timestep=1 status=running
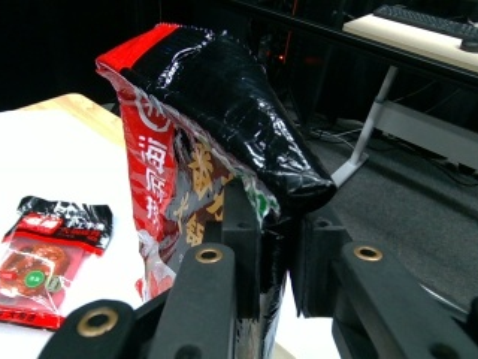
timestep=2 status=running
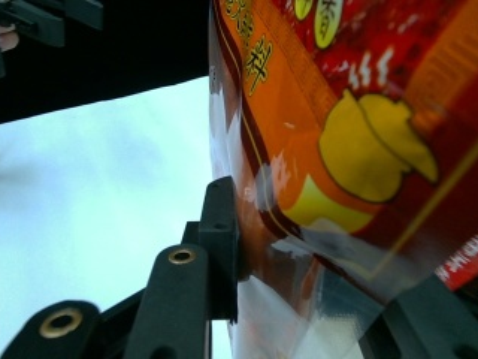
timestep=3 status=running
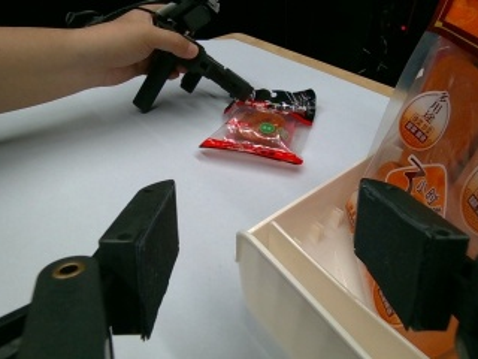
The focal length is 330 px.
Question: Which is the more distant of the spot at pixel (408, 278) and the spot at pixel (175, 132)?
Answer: The spot at pixel (175, 132).

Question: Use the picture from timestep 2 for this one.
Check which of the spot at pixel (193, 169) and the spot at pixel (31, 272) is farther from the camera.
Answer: The spot at pixel (193, 169).

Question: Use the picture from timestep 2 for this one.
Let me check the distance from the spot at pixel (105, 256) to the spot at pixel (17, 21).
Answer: 242 mm.

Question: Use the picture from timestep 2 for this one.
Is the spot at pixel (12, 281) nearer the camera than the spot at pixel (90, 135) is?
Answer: Yes.

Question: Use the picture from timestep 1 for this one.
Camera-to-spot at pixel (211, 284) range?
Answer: 60 mm.

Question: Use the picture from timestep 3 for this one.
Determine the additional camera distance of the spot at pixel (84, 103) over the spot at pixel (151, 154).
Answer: 92 mm.

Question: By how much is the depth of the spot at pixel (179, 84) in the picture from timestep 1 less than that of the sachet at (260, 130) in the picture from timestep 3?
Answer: 253 mm.

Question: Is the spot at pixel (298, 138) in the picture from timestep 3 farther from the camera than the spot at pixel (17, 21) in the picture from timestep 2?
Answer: Yes.

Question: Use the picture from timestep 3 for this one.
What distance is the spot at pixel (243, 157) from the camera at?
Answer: 355 mm.

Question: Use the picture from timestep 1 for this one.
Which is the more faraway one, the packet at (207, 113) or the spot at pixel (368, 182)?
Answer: The spot at pixel (368, 182).

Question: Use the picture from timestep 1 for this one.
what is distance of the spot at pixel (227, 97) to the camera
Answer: 95 mm.

